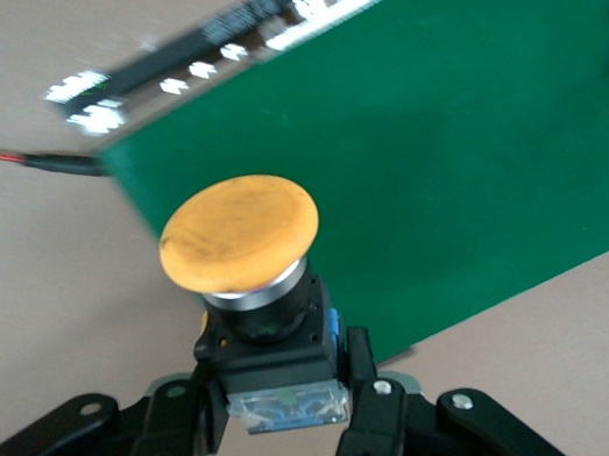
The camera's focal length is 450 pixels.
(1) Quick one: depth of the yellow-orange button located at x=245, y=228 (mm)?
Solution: It's about 104 mm away.
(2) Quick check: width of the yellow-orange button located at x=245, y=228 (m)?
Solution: Roughly 0.038 m.
